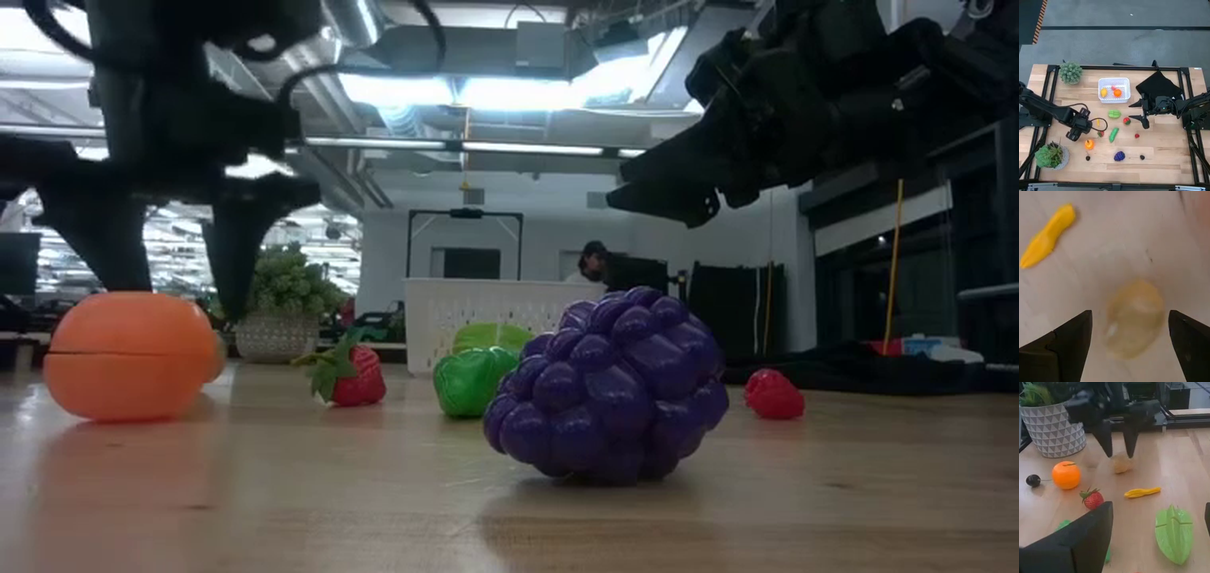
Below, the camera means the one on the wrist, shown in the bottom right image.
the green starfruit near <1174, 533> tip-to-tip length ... 74 mm.
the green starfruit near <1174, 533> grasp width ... 46 mm.
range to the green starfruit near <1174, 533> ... 230 mm.
